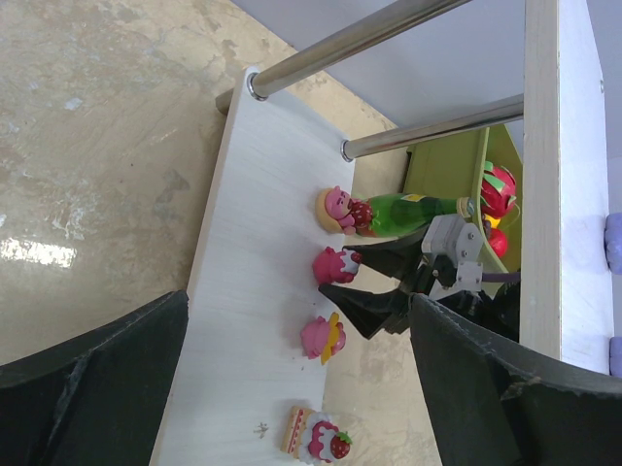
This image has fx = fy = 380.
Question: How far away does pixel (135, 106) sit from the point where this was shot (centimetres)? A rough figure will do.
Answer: 38 cm

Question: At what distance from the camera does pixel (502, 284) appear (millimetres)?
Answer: 346 mm

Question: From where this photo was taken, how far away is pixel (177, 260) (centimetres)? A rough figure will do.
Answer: 40 cm

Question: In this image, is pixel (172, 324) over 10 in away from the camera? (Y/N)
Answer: N

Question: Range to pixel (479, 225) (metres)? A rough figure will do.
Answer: 0.60 m

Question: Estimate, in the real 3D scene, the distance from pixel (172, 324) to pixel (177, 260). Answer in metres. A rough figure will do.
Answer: 0.29 m

